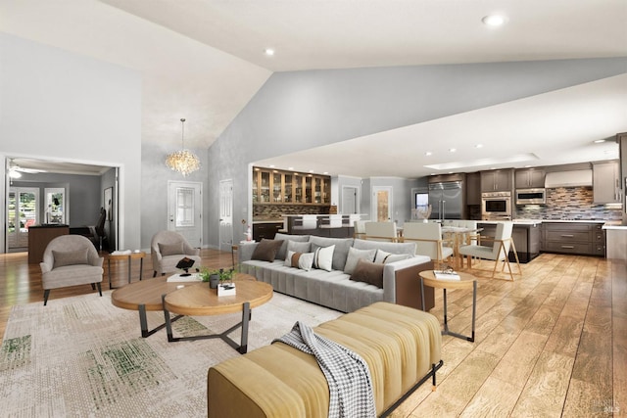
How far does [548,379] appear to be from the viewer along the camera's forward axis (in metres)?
2.10

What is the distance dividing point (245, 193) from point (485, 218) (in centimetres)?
681

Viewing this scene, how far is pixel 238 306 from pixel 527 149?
242 inches

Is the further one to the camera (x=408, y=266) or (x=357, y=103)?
(x=357, y=103)

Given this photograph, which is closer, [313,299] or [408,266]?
[408,266]

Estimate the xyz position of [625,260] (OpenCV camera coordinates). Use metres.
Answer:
(6.58, 1.10, 6.34)

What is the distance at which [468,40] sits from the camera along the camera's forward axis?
2.96 m

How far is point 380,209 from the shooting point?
416 inches

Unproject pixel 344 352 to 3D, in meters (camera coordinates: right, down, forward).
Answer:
(0.15, 0.71, 1.47)

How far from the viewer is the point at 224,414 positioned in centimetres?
129

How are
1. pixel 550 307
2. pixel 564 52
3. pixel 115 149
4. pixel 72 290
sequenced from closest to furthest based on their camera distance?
pixel 564 52
pixel 550 307
pixel 72 290
pixel 115 149

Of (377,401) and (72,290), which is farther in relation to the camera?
(72,290)

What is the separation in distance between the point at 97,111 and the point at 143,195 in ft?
11.6

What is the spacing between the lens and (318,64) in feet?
16.6

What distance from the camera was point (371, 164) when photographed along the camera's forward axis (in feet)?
25.6

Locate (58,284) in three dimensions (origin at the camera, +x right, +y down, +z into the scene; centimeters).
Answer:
(-329, 97, 388)

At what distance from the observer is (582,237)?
287 inches

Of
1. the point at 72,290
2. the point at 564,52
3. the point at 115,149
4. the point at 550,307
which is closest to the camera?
the point at 564,52

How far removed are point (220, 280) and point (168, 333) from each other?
63cm

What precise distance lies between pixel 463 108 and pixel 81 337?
16.0 feet

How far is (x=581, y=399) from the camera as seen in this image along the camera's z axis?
1.88m

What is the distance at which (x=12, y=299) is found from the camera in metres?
4.06

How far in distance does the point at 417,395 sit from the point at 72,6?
600 cm
